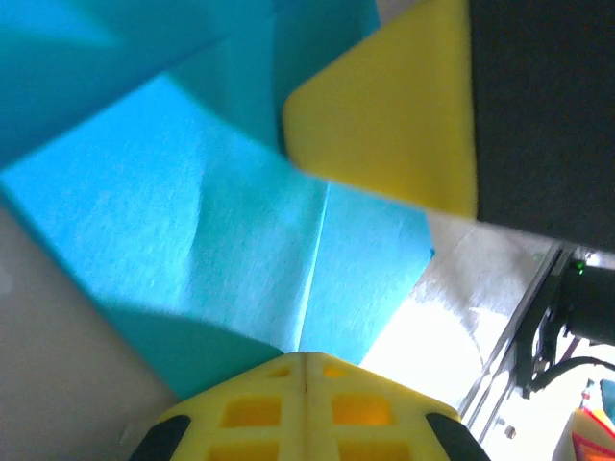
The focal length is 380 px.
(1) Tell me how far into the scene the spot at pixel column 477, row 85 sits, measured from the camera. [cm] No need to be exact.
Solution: 5
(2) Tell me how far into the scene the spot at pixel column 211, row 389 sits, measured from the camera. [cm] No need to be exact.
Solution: 7
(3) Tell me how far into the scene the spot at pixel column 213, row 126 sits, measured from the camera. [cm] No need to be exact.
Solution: 7
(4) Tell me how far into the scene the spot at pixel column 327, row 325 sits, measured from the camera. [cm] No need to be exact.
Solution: 10
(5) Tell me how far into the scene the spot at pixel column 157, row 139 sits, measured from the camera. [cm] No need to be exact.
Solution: 6
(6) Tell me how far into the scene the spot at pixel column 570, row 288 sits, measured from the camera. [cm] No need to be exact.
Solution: 30
